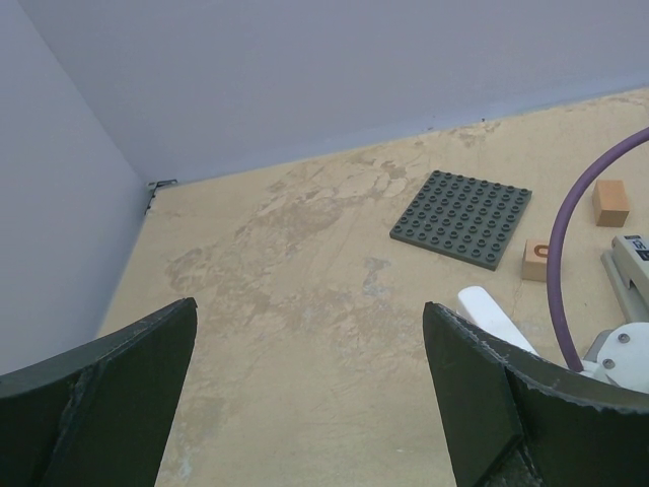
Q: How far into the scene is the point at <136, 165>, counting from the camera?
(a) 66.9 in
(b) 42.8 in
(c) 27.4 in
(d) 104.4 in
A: c
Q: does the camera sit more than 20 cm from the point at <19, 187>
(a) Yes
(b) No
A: a
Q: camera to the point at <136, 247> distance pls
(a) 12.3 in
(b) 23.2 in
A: b
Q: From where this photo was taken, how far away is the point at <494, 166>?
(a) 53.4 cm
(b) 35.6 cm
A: a
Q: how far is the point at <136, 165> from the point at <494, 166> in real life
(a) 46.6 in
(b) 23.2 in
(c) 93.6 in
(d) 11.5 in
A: b
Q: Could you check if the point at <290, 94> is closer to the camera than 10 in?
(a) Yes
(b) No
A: b
